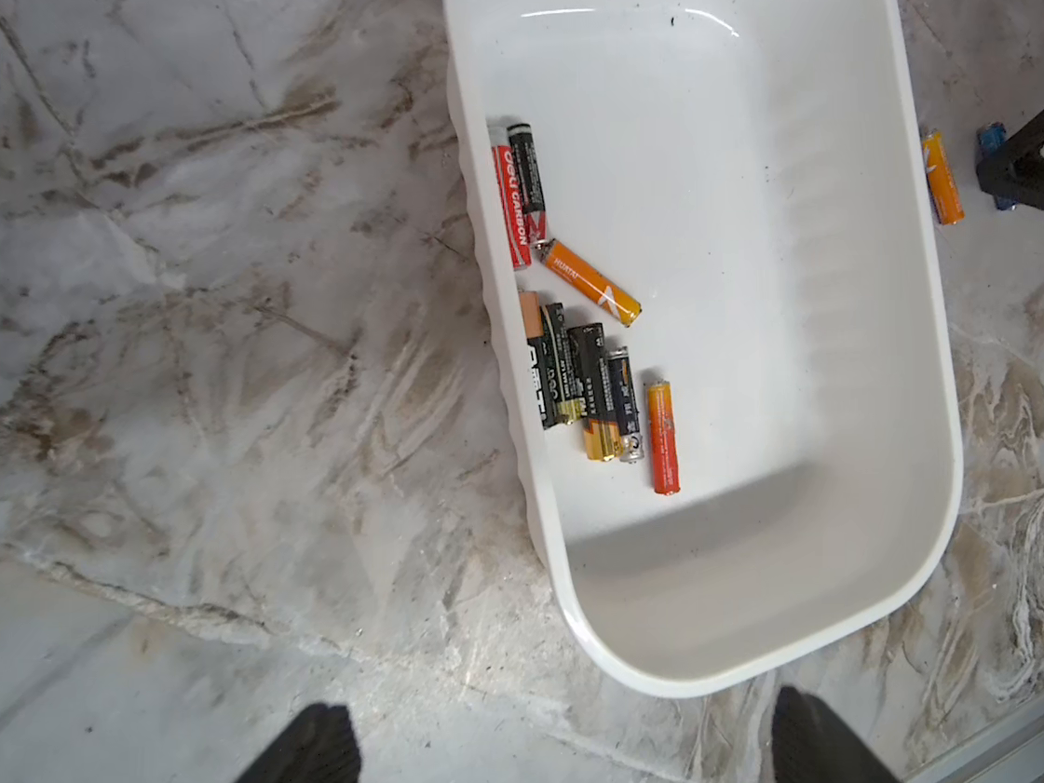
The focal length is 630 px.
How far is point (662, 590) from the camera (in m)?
0.259
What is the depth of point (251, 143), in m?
0.213
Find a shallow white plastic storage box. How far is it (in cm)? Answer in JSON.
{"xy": [672, 12], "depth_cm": 26.0}
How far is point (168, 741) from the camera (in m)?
0.202
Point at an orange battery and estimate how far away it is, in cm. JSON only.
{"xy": [567, 264], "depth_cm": 24.3}
